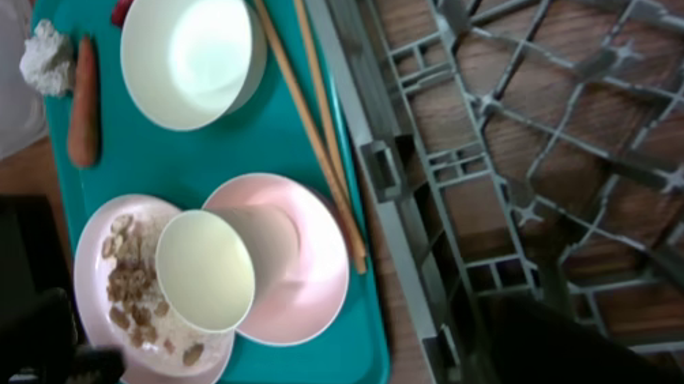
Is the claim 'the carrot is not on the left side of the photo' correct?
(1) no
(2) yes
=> 1
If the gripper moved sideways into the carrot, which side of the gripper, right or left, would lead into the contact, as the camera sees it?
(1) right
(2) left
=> 2
